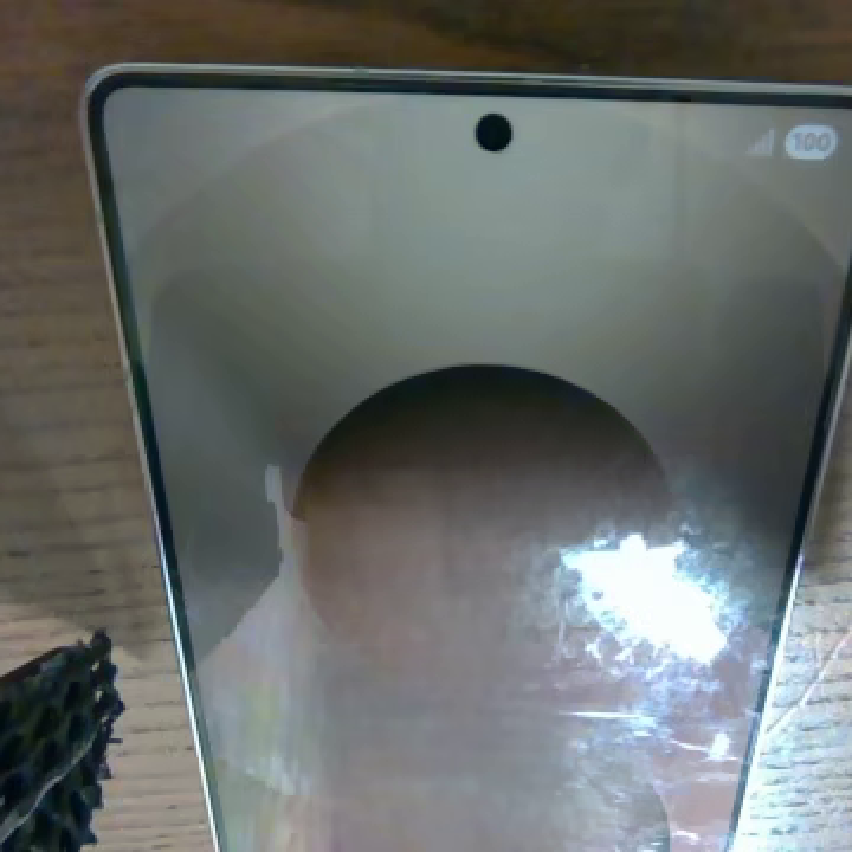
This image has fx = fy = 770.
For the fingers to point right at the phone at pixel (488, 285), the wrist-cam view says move up.
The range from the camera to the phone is 0.09 m.
